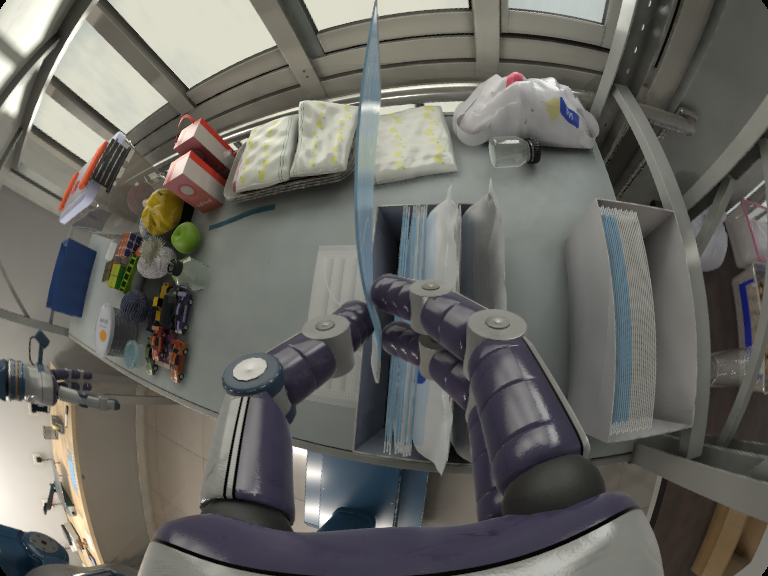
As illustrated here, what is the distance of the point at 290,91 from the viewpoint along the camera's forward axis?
482 millimetres

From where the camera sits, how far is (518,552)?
20 millimetres

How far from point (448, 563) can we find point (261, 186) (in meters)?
0.437

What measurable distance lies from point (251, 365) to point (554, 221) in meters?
0.353

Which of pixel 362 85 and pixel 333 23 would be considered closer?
pixel 362 85

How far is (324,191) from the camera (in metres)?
0.395

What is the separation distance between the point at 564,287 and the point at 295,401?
30.8cm

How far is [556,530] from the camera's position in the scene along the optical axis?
22 millimetres

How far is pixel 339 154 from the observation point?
0.341m

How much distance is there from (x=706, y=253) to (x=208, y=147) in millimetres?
1067

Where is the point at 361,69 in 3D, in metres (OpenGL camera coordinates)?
(-0.044, 0.425, -0.443)

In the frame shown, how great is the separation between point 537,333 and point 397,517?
3.497 feet

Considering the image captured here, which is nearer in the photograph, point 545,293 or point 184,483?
point 545,293

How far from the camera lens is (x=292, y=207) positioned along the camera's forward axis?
0.402 meters

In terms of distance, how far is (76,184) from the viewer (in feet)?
1.188

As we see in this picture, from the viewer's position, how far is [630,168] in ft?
1.697

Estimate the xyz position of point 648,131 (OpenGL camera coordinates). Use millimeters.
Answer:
(323, 191, -204)

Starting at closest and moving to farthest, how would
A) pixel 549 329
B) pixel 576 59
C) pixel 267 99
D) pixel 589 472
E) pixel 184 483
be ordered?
1. pixel 589 472
2. pixel 549 329
3. pixel 576 59
4. pixel 267 99
5. pixel 184 483

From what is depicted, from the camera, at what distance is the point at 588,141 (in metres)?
0.296

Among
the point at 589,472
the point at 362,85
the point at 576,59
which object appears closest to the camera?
the point at 589,472

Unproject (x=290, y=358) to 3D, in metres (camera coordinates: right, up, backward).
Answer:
(-0.030, -0.023, -0.087)

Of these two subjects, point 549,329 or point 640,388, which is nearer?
point 640,388

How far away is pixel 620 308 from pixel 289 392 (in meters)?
0.245
